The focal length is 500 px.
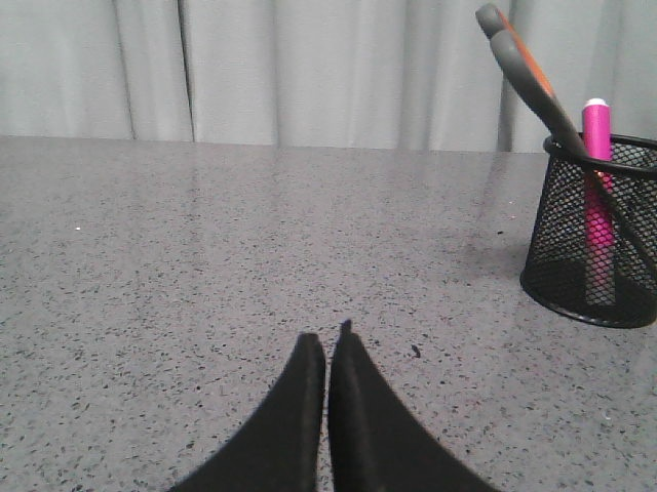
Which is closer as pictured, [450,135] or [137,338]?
[137,338]

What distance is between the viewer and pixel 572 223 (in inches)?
11.52

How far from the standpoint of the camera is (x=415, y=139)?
0.682 m

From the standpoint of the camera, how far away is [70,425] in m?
0.209

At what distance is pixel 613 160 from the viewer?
0.336 meters

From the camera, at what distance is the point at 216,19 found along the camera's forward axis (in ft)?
1.904

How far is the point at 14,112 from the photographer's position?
614 mm

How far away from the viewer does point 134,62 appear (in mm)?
601

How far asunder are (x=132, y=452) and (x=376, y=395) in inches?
6.05

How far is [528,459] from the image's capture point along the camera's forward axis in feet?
0.675

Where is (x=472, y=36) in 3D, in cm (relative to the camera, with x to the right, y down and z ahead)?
(17.4, -23.0, 61.9)

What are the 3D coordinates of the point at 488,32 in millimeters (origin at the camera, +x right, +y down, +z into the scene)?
(89, -108, 286)

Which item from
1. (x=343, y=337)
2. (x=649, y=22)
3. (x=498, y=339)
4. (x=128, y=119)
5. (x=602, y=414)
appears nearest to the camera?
(x=343, y=337)

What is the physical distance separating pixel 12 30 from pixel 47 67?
0.052 meters

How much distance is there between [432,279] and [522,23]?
17.85 inches

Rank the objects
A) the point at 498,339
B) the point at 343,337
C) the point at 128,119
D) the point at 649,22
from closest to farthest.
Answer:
the point at 343,337
the point at 498,339
the point at 128,119
the point at 649,22

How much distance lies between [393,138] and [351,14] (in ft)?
0.523

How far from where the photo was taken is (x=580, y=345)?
0.280 metres

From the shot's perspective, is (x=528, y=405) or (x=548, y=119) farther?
(x=548, y=119)

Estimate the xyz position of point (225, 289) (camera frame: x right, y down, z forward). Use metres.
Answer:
(-0.064, 0.040, 0.313)

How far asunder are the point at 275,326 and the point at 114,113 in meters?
0.447

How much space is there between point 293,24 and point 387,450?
0.626m

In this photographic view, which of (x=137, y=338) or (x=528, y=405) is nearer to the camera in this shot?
(x=528, y=405)
